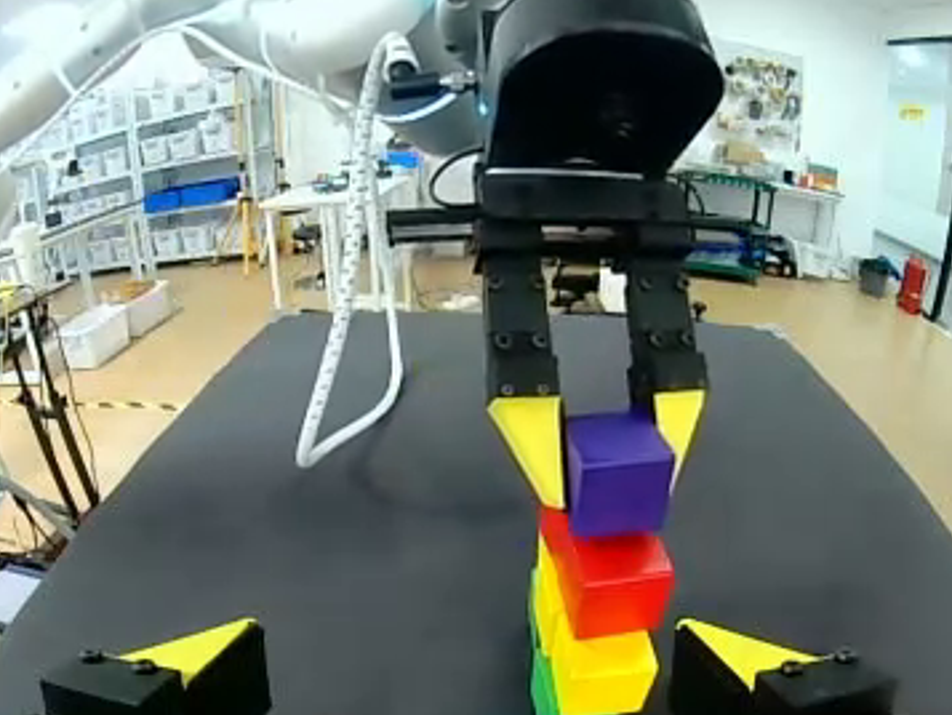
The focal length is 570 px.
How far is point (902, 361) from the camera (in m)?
2.524
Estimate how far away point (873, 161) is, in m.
3.673
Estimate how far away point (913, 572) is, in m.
0.307
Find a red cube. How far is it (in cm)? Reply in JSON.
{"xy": [617, 577], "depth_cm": 17.0}
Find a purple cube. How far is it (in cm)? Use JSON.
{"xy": [617, 452], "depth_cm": 16.7}
